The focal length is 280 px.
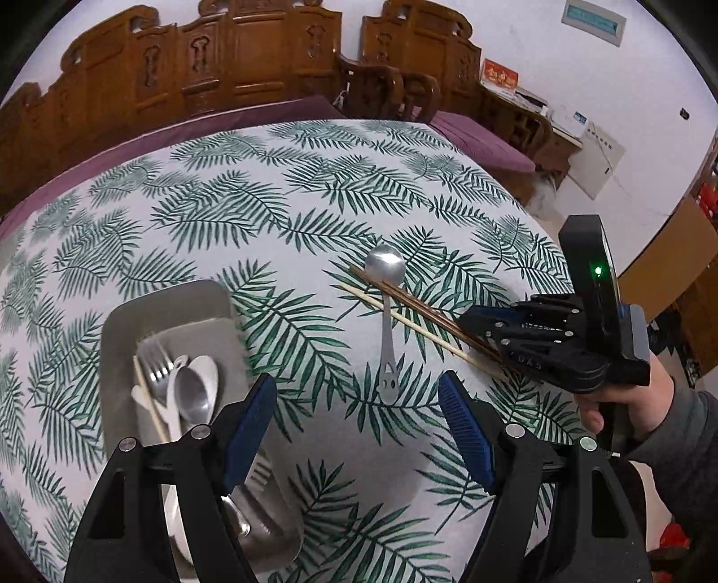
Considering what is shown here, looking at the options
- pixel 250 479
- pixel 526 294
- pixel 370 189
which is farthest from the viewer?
pixel 370 189

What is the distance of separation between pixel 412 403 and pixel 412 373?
0.090 ft

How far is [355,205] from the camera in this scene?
35.3 cm

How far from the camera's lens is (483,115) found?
1131 mm

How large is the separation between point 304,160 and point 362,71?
61.9 cm

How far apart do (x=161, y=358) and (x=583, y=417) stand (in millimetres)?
394

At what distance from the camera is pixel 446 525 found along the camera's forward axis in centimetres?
16.0

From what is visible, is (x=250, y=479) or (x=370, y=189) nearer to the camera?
(x=250, y=479)

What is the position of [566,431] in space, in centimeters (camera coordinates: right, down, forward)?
(22.8, 13.8, 21.4)

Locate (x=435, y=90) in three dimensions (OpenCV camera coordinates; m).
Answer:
(0.226, -0.631, 0.606)

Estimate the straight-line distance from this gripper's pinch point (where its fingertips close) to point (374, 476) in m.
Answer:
0.108

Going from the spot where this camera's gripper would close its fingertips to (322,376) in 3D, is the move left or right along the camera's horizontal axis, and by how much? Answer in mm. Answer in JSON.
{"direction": "left", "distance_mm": 29}

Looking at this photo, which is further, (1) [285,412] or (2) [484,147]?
(2) [484,147]

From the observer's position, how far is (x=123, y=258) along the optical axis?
0.825 ft

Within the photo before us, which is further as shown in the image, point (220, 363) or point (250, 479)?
point (220, 363)

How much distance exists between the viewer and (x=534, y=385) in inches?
9.50

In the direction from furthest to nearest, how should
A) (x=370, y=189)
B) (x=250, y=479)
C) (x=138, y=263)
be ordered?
(x=370, y=189) → (x=138, y=263) → (x=250, y=479)

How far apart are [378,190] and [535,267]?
26.1 cm

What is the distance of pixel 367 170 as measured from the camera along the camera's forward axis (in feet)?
1.353

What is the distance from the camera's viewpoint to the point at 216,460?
0.223ft

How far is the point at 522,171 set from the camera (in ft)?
2.971

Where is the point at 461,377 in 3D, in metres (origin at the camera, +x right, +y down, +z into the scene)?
(0.095, 0.067, 0.237)

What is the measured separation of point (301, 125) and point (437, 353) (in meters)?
0.547

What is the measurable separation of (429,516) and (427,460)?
49mm

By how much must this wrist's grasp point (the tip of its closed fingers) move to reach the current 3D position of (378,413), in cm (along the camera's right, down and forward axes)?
(1.6, 5.2, 8.0)

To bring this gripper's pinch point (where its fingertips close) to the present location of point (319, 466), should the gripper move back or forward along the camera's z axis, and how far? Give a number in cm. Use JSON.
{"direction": "forward", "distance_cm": 4.9}

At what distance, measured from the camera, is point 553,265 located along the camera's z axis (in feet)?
1.194
